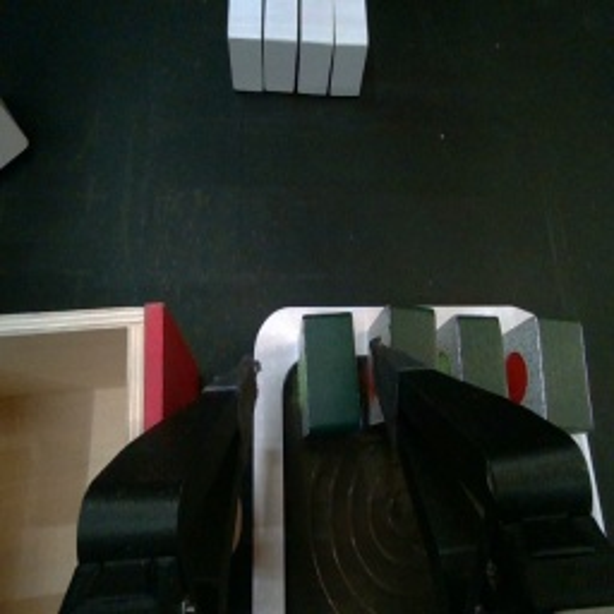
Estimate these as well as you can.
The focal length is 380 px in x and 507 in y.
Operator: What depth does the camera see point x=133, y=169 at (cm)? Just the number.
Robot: 23.9
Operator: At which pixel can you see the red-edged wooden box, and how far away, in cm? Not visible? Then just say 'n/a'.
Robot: x=85, y=408, 19.2 cm
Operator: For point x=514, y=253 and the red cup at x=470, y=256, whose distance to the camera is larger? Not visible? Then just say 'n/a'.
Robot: n/a
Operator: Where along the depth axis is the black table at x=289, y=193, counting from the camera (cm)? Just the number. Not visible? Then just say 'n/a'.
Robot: 24.5
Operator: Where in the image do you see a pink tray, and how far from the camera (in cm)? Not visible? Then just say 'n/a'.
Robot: n/a
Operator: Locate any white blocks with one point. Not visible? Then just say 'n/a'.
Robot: x=301, y=44
